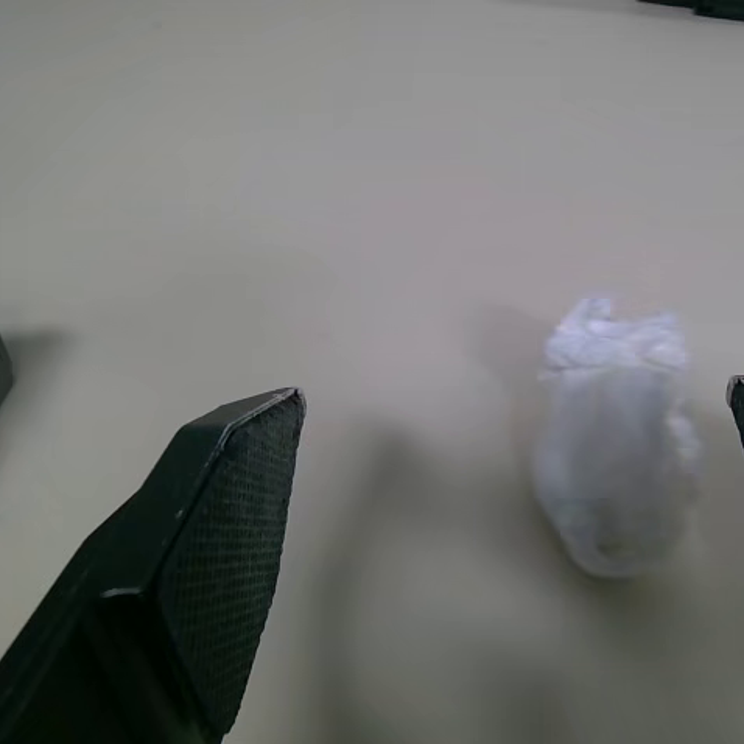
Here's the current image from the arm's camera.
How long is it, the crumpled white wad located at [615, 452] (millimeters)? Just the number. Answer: 49
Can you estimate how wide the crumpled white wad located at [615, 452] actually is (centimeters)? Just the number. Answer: 3.2
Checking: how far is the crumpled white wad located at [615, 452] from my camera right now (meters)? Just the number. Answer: 0.113
